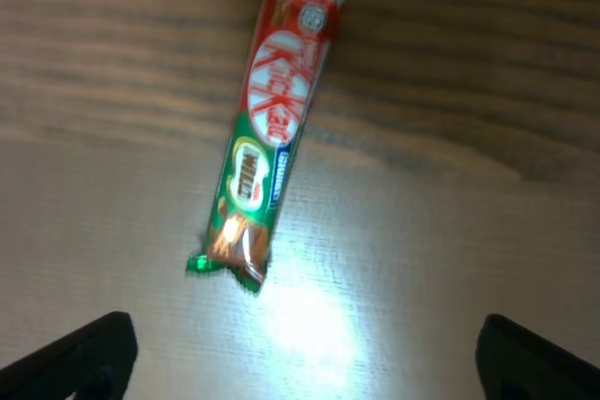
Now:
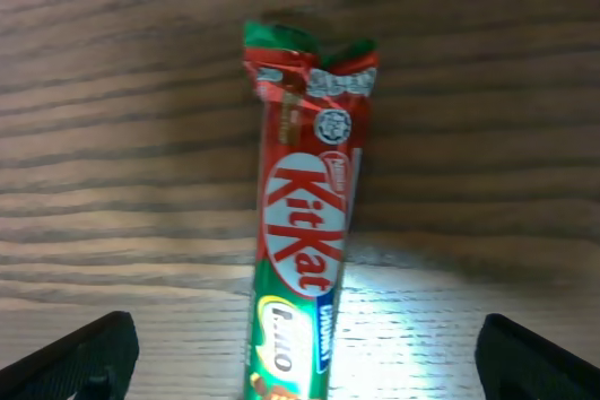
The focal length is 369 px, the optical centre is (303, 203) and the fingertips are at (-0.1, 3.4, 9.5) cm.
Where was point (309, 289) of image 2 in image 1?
[274, 137]
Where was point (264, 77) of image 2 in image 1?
out of view
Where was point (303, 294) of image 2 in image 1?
[269, 140]
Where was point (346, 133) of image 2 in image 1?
[322, 24]
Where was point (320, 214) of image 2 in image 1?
[292, 80]
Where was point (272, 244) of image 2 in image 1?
[253, 99]
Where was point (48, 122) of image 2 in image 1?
out of view
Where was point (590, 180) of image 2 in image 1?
[483, 103]
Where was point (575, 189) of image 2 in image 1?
[472, 108]
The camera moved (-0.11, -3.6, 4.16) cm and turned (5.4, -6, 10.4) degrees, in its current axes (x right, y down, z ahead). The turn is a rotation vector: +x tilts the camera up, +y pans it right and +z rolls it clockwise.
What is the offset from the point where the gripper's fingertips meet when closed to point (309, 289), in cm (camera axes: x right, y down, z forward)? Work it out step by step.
Same point in image 1: (274, 137)
Lens distortion: small
Without the rotation = (274, 137) rotated by (-5.4, 6, -10.4) degrees = (305, 175)
Parallax in y = 175 - 289 = -114 px
Pixels from centre = 175 - 203 = -28 px
Depth = (focal length · move down - pixels from centre · move ahead) / parallax = (369 · (-3.6) - (-28) · 4.16) / (-114) = (-1328.4 - (-116.48)) / (-114) = -1211.92 / (-114) = 10.6 cm
Right of the camera = (x - centre x) · depth / focal length = (309 - 303) · 10.6 / 369 = 0.2 cm
Down from the camera = (y - centre y) · depth / focal length = (289 - 203) · 10.6 / 369 = 2.5 cm
Offset = (right, down, depth) - fingertips = (0.2, 2.5, 10.6) - (-0.1, 3.4, 9.5) = (0.3, -0.9, 1.1) cm
Between the fingers? maybe
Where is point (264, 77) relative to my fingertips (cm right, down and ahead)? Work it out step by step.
Same point in image 1: out of view, so can't triangulate
Estimated depth ≈ 9.9 cm
Right of the camera = (x - centre x) · depth / focal length = (264 - 303) · 9.9 / 369 = -1.0 cm
Down from the camera = (y - centre y) · depth / focal length = (77 - 203) · 9.9 / 369 = -3.4 cm
Offset = (right, down, depth) - fingertips = (-1.0, -3.4, 9.9) - (-0.1, 3.4, 9.5) = (-0.9, -6.8, 0.4) cm
Between the fingers? no
